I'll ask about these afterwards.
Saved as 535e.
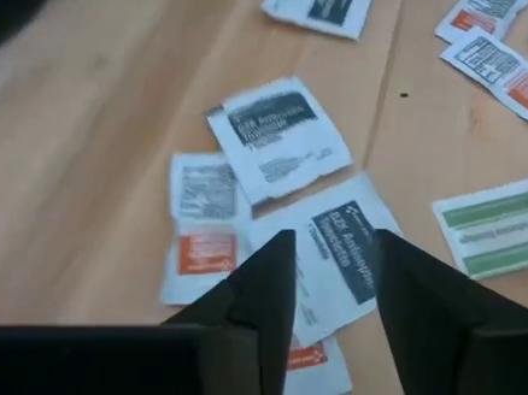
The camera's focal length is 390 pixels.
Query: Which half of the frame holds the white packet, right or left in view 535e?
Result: right
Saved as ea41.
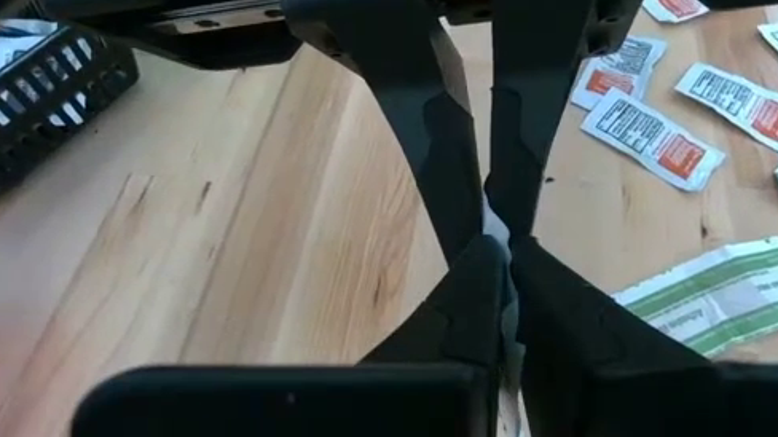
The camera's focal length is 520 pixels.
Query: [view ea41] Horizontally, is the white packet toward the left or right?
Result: right
